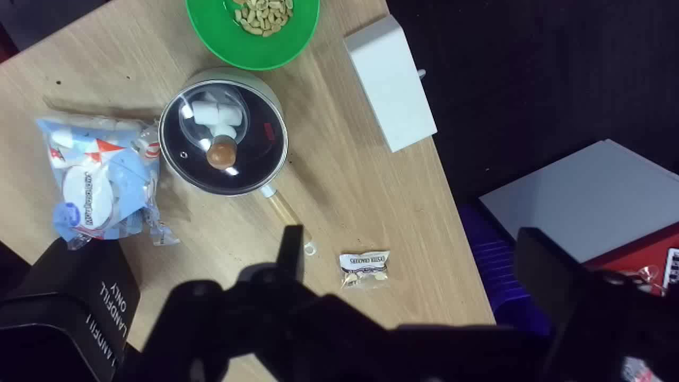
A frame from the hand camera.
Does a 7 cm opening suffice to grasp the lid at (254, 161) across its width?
No

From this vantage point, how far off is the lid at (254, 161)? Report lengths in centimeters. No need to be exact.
54 cm

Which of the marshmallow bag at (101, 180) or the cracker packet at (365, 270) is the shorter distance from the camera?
The marshmallow bag

